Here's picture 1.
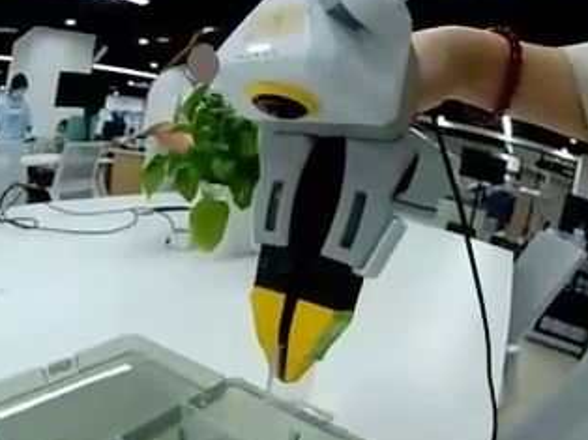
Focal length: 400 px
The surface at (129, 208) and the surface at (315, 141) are 98.6 cm apart.
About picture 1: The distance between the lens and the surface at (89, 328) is 37.7 cm.
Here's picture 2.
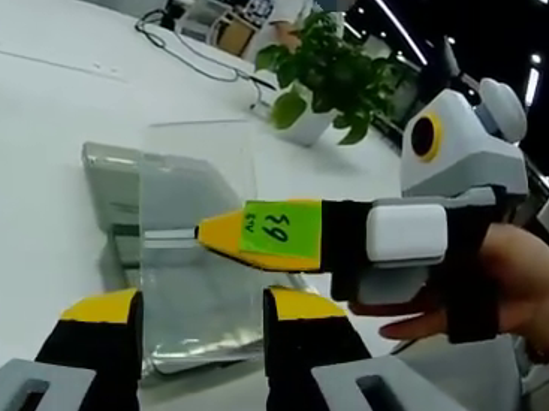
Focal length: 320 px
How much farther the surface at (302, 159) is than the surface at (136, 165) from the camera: 40.7 cm.
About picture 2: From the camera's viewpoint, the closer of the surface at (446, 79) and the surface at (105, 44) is the surface at (105, 44).
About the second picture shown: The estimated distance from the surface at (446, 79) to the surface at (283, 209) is 244.5 cm.
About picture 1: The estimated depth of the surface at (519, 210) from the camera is 466.8 cm.
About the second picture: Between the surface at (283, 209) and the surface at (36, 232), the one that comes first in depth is the surface at (283, 209).
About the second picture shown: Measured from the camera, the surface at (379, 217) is 11.1 cm away.
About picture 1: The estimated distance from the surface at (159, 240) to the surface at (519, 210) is 508.1 cm.
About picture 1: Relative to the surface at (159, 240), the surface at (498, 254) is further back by 70.4 cm.
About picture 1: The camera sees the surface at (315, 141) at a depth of 19.7 cm.
